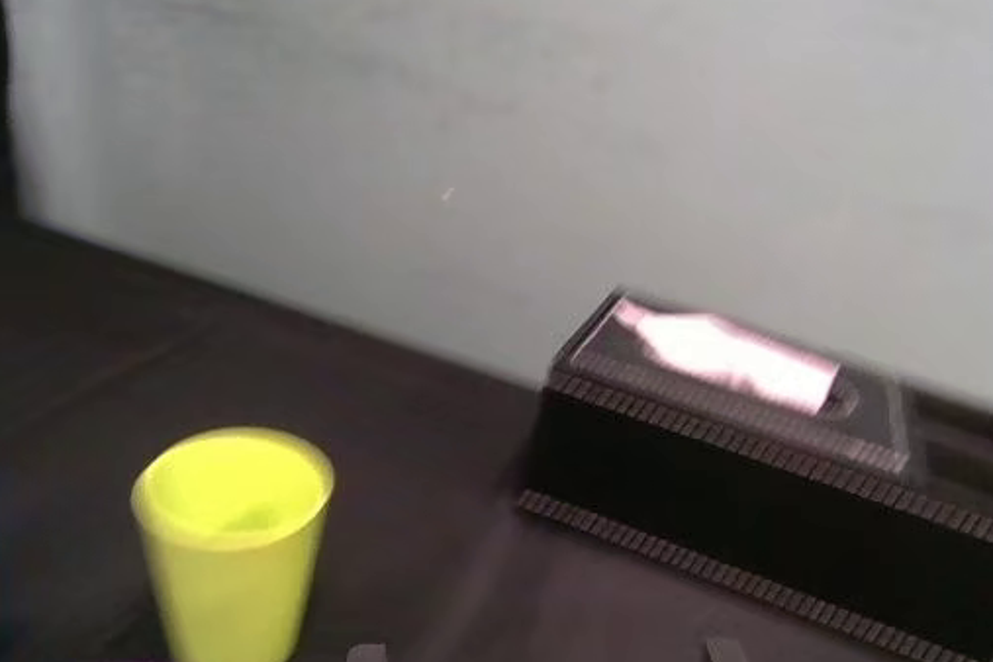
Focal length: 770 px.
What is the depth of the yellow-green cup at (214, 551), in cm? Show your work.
Real size: about 6.0 cm
Edges: (141, 535), (313, 573)
Apparent size = sqrt((313 - 141)^2 + (573 - 535)^2) = 176 px
Depth = focal length * real size / apparent size = 770 * 6.0 / 176 = 26.2 cm
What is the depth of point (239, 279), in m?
0.947
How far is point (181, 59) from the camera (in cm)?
84.9
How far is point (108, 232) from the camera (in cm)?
99.0
